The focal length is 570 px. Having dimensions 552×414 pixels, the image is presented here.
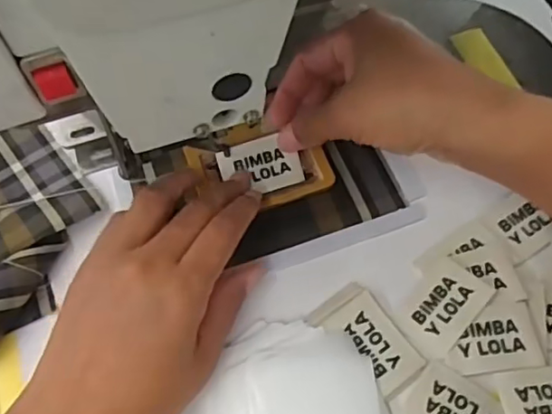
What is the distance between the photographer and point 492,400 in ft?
0.92

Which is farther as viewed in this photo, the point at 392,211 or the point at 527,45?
the point at 527,45

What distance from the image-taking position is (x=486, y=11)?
41.8 cm

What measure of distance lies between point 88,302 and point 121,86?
0.10 m

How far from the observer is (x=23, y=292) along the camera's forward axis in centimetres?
31.2

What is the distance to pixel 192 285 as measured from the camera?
266mm

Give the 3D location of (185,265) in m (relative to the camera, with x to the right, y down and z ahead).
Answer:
(-0.042, 0.027, 0.269)

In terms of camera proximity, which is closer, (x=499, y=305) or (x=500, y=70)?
(x=499, y=305)

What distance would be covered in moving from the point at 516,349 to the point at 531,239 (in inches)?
2.61

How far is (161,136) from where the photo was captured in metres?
0.26

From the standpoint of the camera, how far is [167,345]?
0.26 m

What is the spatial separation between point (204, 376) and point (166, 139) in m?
0.12

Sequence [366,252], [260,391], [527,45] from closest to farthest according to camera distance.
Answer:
[260,391], [366,252], [527,45]

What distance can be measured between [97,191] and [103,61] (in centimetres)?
14.9

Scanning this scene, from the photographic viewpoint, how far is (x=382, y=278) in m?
0.32

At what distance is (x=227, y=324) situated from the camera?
29.2 centimetres

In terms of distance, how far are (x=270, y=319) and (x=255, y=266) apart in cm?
3.0

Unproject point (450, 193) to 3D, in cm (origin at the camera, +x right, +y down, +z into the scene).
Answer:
(10.4, -0.8, 34.1)

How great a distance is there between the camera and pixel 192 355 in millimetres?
270

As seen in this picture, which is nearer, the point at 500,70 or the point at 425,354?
the point at 425,354

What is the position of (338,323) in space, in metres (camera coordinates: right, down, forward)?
(0.033, 0.062, 0.302)

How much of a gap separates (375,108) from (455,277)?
0.343 feet

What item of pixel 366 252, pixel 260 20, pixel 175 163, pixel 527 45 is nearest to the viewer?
pixel 260 20
